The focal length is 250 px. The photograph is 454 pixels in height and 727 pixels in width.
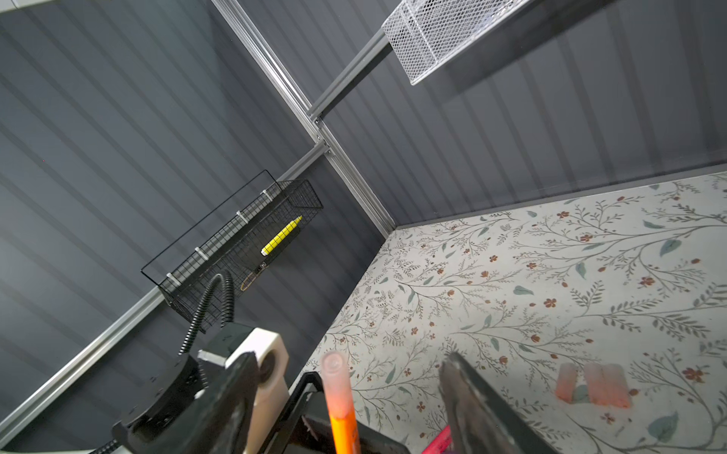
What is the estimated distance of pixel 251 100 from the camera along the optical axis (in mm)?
746

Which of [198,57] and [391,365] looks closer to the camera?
[391,365]

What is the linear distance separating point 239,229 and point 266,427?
53.3 cm

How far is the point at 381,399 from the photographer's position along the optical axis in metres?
0.448

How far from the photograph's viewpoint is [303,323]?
29.03 inches

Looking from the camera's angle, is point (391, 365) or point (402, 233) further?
point (402, 233)

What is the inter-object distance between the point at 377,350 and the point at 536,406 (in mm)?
290

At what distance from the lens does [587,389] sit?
0.945 ft

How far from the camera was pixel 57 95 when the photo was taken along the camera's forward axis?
514 millimetres

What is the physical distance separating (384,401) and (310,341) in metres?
0.348

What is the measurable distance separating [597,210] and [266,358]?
1.880ft

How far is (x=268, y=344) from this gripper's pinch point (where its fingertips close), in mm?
91

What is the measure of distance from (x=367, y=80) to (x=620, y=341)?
25.56 inches

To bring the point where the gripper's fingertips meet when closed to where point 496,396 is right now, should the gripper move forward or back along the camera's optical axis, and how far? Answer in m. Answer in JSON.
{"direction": "back", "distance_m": 0.024}

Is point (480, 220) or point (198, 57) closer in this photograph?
point (480, 220)

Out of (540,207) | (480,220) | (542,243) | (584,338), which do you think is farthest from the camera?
(480,220)

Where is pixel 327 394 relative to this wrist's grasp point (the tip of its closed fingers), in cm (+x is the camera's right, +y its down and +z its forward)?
(-1.2, 4.0, 4.7)

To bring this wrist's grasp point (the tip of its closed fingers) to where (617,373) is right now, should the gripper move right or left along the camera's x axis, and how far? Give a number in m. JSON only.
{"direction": "right", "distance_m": 0.300}

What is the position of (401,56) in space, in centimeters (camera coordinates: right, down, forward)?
(8.9, -27.2, 44.6)

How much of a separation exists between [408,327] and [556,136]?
459 mm

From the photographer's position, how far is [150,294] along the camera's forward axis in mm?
540

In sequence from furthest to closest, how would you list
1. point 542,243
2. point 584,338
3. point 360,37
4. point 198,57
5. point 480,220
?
point 198,57
point 480,220
point 360,37
point 542,243
point 584,338

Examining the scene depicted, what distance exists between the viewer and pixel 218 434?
63 mm

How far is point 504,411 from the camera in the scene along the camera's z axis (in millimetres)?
66

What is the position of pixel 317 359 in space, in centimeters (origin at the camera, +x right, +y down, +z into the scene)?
(-8.4, 33.1, 65.2)

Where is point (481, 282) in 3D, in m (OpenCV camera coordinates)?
(0.256, 0.111, 0.496)

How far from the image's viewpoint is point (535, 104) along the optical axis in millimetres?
479
